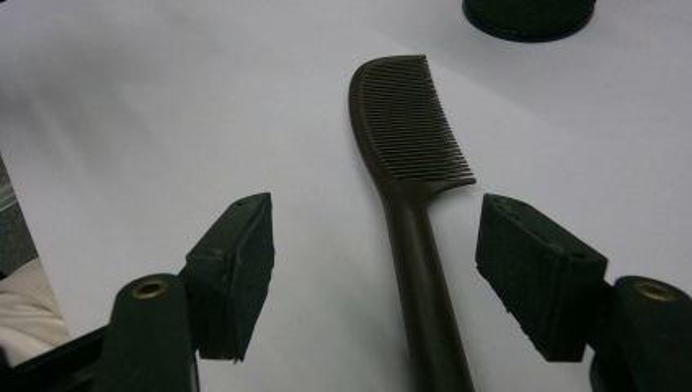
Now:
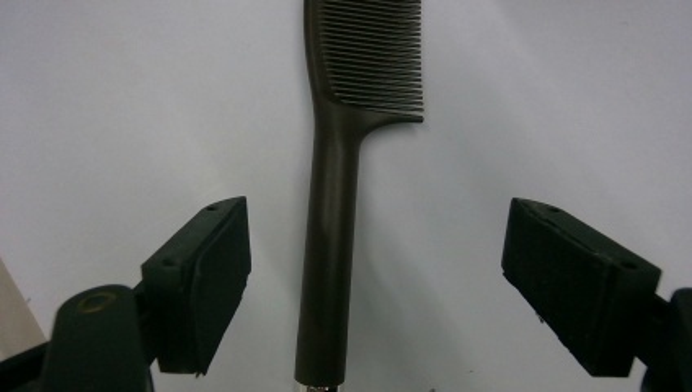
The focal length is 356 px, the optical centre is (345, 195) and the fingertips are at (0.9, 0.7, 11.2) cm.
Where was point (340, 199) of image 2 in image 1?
[424, 252]
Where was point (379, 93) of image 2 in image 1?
[430, 168]
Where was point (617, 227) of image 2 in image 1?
out of view
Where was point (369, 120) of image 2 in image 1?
[429, 187]
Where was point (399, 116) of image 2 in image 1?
[454, 182]
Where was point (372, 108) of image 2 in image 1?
[428, 179]
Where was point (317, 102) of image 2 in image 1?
[378, 182]
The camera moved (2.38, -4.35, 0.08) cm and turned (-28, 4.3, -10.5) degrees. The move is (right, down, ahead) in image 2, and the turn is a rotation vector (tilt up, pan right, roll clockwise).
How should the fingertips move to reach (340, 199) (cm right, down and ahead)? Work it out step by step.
Match in image 1: (424, 252)
Lens distortion: small
Without the rotation = (424, 252) rotated by (28, -4.3, 10.5) degrees = (403, 86)
Disparity in y = 86 − 199 = -113 px
Pixels from centre = 86 − 195 = -109 px
Depth = (focal length × move down − pixels from centre × move ahead) ÷ disparity = (356 × (-4.35) − (-109) × 0.08) ÷ (-113) = (-1548.6 − (-8.72)) ÷ (-113) = -1539.88 ÷ (-113) = 13.6 cm
Right of the camera = (x − centre x) × depth ÷ focal length = (340 − 345) × 13.6 ÷ 356 = -0.2 cm
Down from the camera = (y − centre y) × depth ÷ focal length = (199 − 195) × 13.6 ÷ 356 = 0.2 cm
From the fingertips = (right, down, depth) − fingertips = (-0.2, 0.2, 13.6) − (0.9, 0.7, 11.2) = (-1.1, -0.5, 2.4) cm
Between the fingers? no
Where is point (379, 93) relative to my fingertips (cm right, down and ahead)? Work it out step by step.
Match in image 1: (430, 168)
Lens distortion: small
Without the rotation = (430, 168) rotated by (28, -4.3, 10.5) degrees = (435, -9)
Disparity in y = -9 − 93 = -102 px
Pixels from centre = -9 − 195 = -204 px
Depth = (focal length × move down − pixels from centre × move ahead) ÷ disparity = (356 × (-4.35) − (-204) × 0.08) ÷ (-102) = (-1548.6 − (-16.32)) ÷ (-102) = -1532.28 ÷ (-102) = 15.0 cm
Right of the camera = (x − centre x) × depth ÷ focal length = (379 − 345) × 15.0 ÷ 356 = 1.4 cm
Down from the camera = (y − centre y) × depth ÷ focal length = (93 − 195) × 15.0 ÷ 356 = -4.3 cm
From the fingertips = (right, down, depth) − fingertips = (1.4, -4.3, 15.0) − (0.9, 0.7, 11.2) = (0.5, -5.0, 3.8) cm
Between the fingers? no
